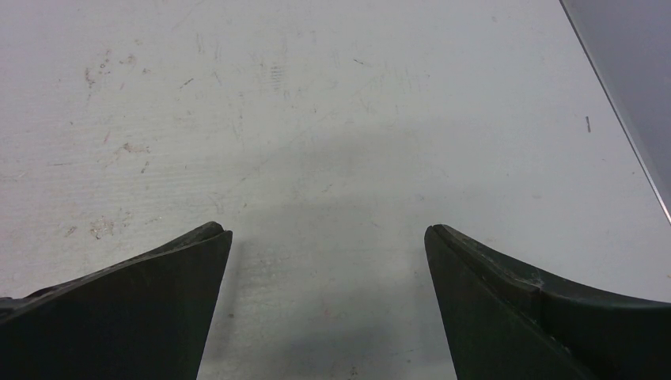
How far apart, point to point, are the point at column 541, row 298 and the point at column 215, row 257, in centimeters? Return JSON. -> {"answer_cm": 11.0}
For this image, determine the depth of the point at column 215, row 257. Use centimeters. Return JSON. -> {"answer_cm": 13.4}
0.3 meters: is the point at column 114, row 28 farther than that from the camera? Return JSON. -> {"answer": false}
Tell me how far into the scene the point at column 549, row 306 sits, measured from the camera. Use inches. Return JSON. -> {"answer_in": 2.6}
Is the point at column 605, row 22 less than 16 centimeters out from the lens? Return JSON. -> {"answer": false}
